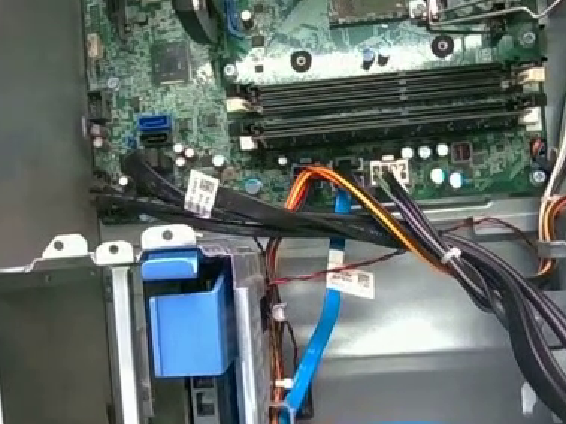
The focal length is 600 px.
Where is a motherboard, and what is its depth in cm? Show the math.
Pixel: (271, 35)
Opposite edges: (87, 47), (542, 47)
Apparent size = 542 - 87 = 455 px
True size ≈ 24.5 cm
Depth = focal length * true size / apparent size = 600 * 24.5 / 455 = 32.3 cm
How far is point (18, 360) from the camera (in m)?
0.239
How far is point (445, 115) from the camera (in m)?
0.305
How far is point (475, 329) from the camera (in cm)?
33.2
